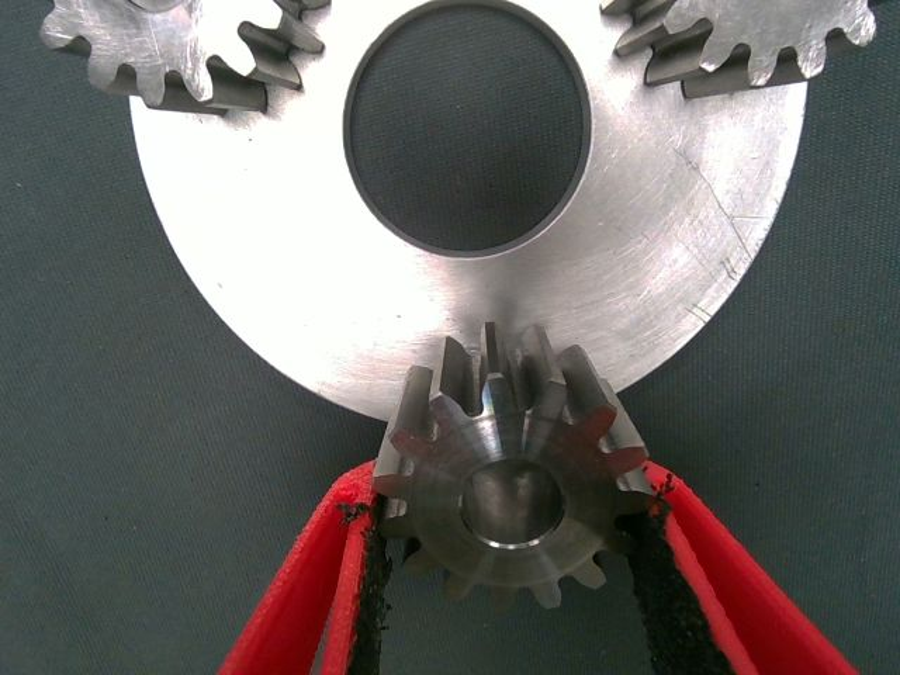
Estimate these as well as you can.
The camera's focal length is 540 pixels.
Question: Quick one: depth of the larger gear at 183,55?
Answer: Looks like 7.9 cm.

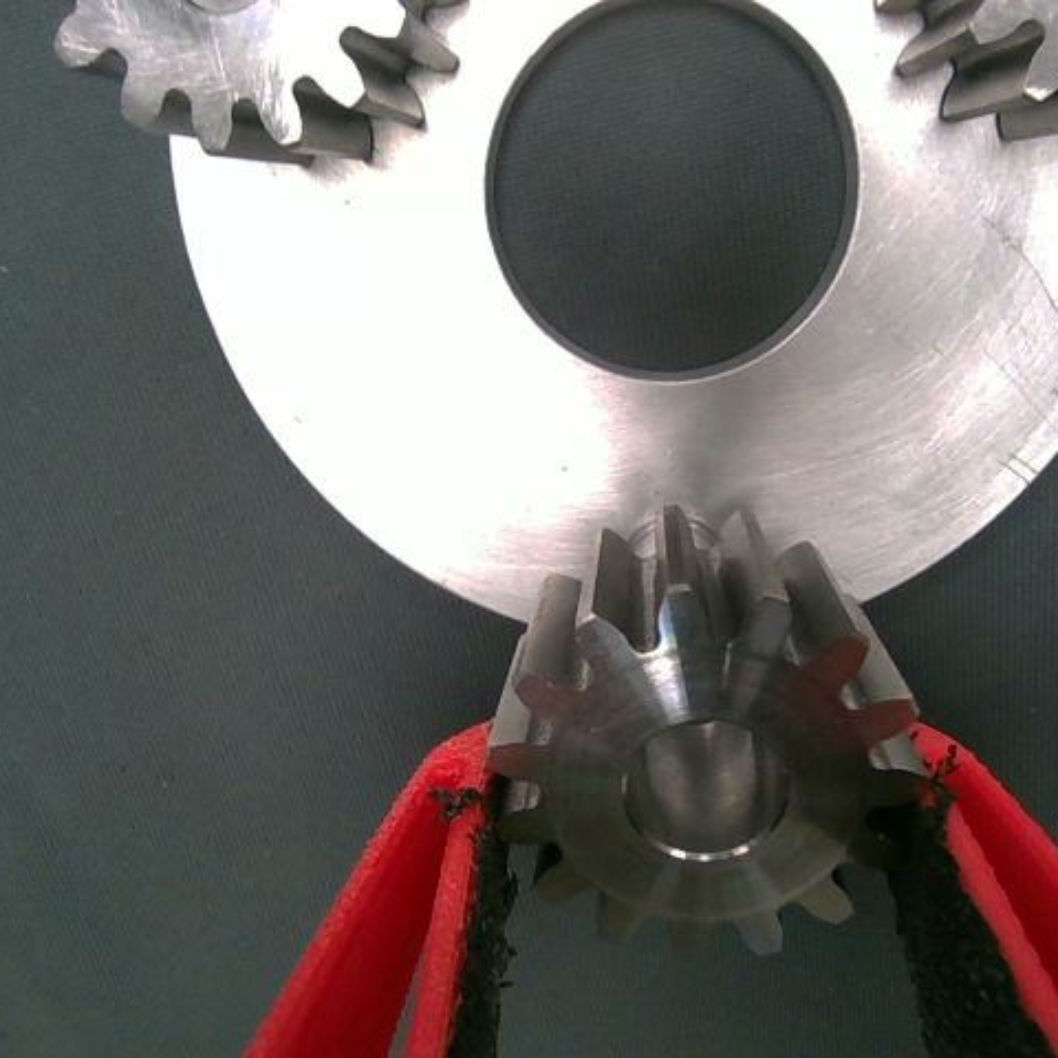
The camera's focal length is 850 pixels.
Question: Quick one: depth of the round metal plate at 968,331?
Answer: Looks like 11.9 cm.

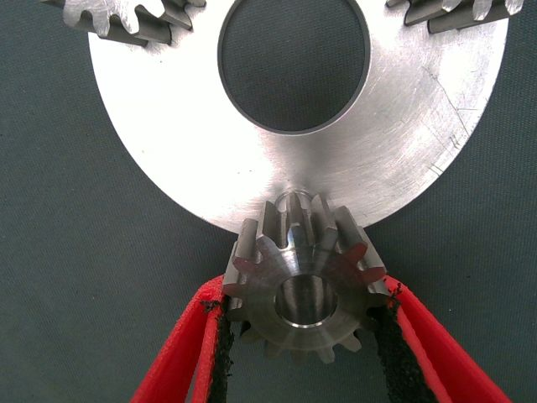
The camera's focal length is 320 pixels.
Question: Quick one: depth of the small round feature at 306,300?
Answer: Looks like 8.2 cm.

